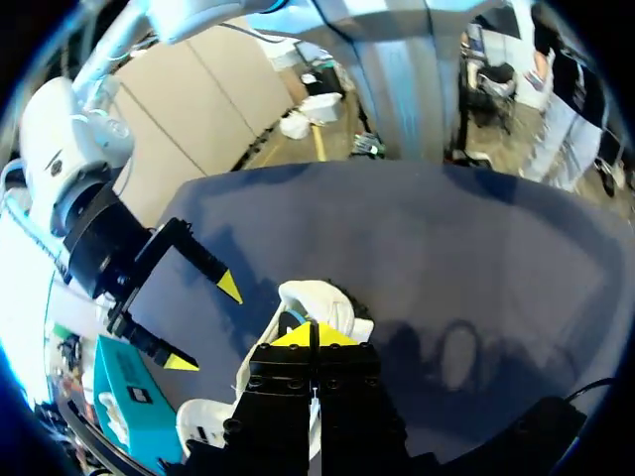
Looking at this photo, what's the depth of the point at [162, 158] in m? Number only.
1.46
Estimate the distance from the camera to the point at [326, 90]. (Unit: m) Number only.
1.97
How far is the point at [162, 158] from the point at [326, 90] in m? Number only.
1.91
Of the point at [228, 77] and the point at [414, 279], which lies nearer to the camera?
point at [414, 279]
Estimate how far from the lens the point at [175, 146] is. (Unit: m) Number only.
1.52
Tell me the distance from the viewpoint to the point at [199, 182]. (Unit: m) Number only.
0.68
How far is the point at [199, 182] away from the point at [175, 146] in m? Number only.
1.42
How far apart, point to point, are the point at [228, 77] and the point at [414, 279] in m? Number only.
2.58
